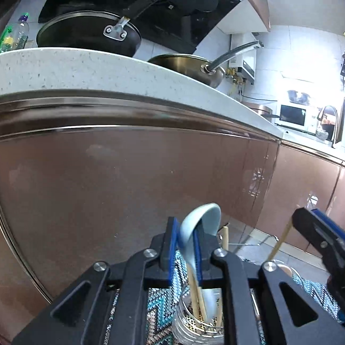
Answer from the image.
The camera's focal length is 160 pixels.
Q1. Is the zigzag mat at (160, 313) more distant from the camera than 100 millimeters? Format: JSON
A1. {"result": true}

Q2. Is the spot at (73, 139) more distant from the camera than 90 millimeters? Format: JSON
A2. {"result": true}

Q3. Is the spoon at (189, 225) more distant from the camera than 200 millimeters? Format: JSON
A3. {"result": false}

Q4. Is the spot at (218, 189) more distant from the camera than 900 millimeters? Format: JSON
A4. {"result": false}

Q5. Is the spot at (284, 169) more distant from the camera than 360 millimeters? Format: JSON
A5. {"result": true}

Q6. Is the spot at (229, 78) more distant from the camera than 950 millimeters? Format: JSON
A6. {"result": true}

